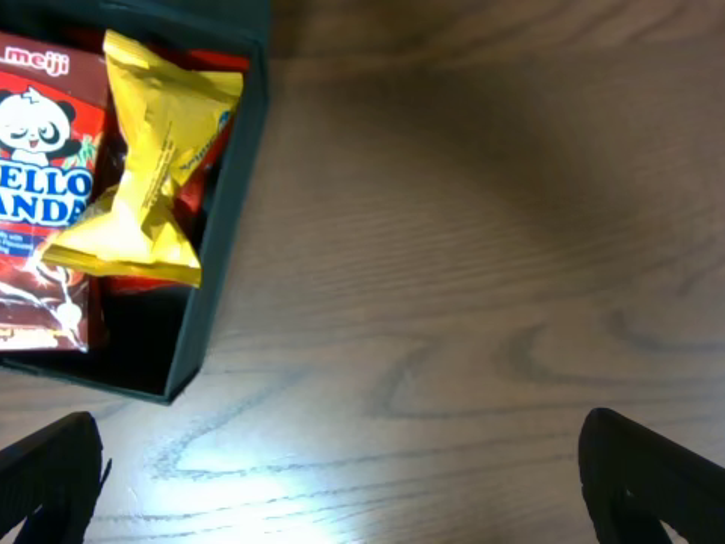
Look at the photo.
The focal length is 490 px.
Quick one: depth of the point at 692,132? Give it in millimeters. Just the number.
356
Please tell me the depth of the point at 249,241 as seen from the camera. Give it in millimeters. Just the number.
309
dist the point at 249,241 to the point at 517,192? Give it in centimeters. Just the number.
18.1
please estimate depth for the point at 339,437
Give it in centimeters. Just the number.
31.7
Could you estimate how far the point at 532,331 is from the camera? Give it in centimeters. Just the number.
33.7
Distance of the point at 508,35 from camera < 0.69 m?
Yep.
